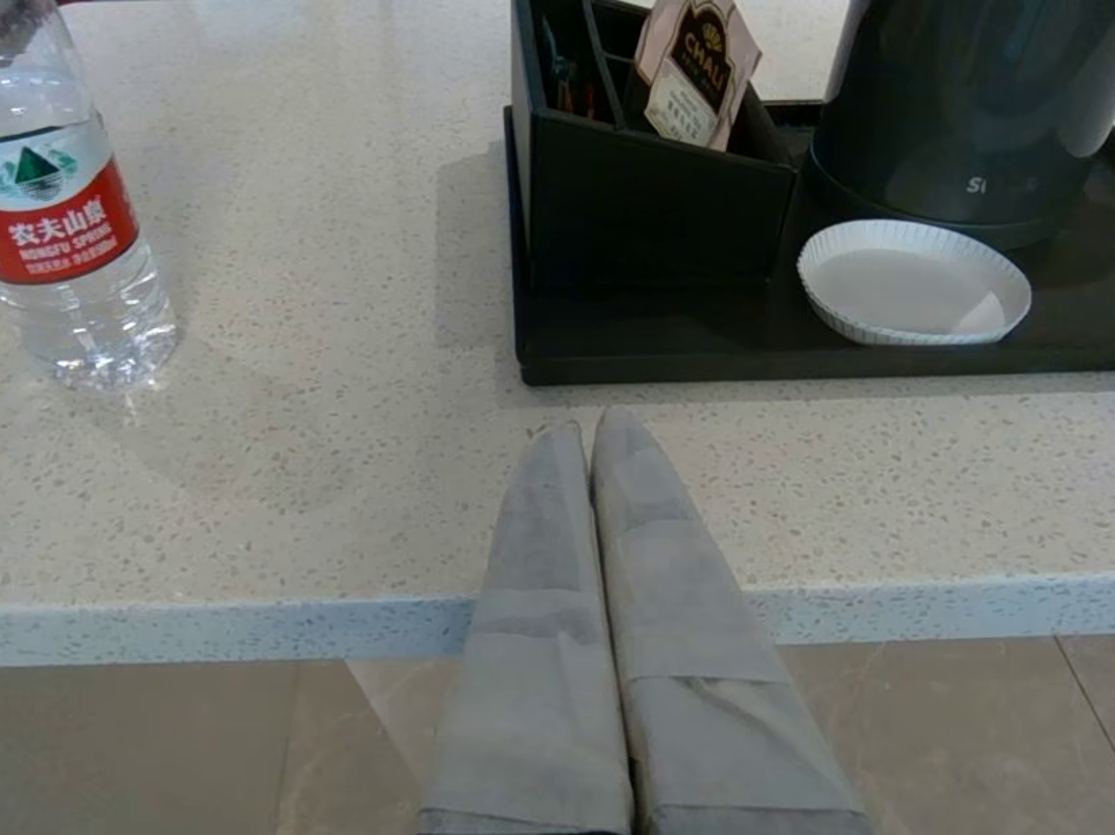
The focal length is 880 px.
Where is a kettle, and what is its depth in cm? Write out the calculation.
Location: (976, 83)
Opposite edges: (832, 74), (1110, 130)
Size in pixels = √((1110 - 832)² + (130 - 74)²) = 284 px
True size ≈ 13.3 cm
Depth = focal length · true size / size in pixels = 880 · 13.3 / 284 = 41.2 cm
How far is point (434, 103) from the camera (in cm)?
56.7
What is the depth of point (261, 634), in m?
0.319
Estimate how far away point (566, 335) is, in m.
0.398
